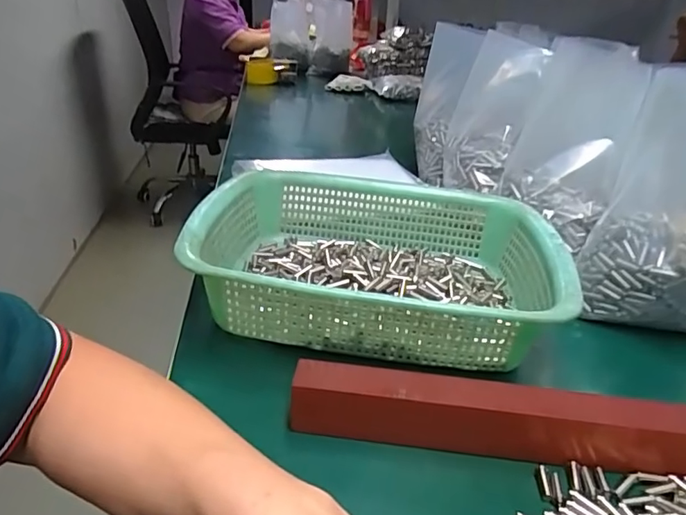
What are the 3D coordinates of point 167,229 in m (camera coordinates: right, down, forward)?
(-0.817, -0.131, 2.431)

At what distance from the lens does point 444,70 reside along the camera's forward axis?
0.771m

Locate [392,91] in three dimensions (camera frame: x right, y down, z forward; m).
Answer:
(0.130, -0.436, 1.375)

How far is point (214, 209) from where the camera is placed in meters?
0.456

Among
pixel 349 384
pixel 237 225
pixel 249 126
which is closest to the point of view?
pixel 349 384

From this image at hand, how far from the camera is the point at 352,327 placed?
372mm

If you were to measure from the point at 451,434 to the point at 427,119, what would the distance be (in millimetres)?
561

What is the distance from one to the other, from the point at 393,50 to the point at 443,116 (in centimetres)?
83.6

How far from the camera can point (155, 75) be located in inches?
81.92

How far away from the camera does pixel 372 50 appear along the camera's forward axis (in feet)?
4.910

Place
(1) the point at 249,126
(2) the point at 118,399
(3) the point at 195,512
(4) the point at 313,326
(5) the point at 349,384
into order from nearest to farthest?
(3) the point at 195,512
(2) the point at 118,399
(5) the point at 349,384
(4) the point at 313,326
(1) the point at 249,126

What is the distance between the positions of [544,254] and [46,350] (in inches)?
14.51

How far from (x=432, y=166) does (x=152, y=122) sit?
180.2 cm

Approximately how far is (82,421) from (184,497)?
7.8 cm

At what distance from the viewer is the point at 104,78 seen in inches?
85.74

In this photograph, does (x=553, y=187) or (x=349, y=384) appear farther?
(x=553, y=187)

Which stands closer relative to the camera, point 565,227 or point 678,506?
point 678,506

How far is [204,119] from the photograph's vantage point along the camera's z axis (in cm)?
230.6

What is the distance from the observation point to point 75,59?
2.203 metres

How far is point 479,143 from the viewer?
2.228 ft

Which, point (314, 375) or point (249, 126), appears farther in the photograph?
point (249, 126)

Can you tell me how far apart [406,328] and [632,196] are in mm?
293

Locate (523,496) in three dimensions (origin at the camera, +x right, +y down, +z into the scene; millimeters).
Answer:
(104, 137, 300)
